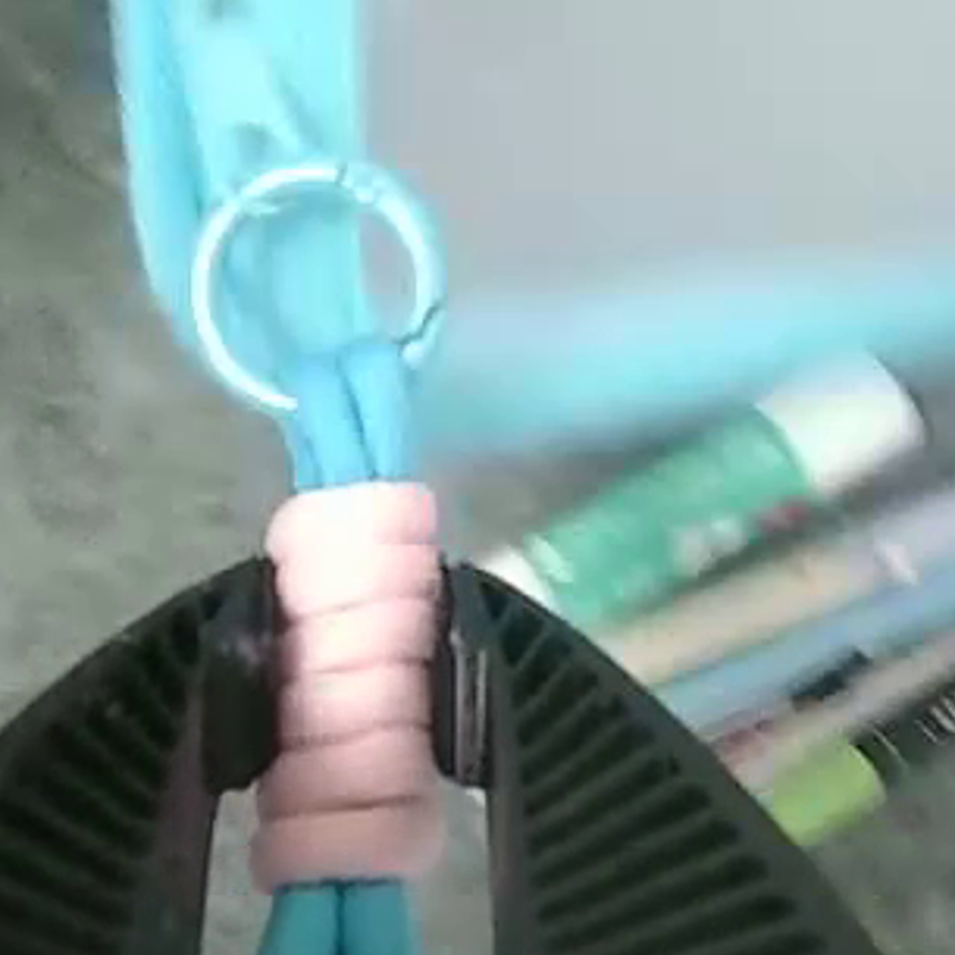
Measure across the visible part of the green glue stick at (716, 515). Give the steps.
Actual size ≈ 2.0 cm
Edge pixels: (678, 450), (738, 553)
Size in the image = √((738 - 678)² + (553 - 450)²) = 119 px
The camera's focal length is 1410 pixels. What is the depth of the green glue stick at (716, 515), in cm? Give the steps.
Distance = focal length × actual size / size in the image = 1410 × 2.0 / 119 = 23.7 cm
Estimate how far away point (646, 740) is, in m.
0.11
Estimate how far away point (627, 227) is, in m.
0.25
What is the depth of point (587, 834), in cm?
9.8
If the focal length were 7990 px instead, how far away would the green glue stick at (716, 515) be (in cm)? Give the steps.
Distance = focal length × actual size / size in the image = 7990 × 2.0 / 119 = 134.3 cm
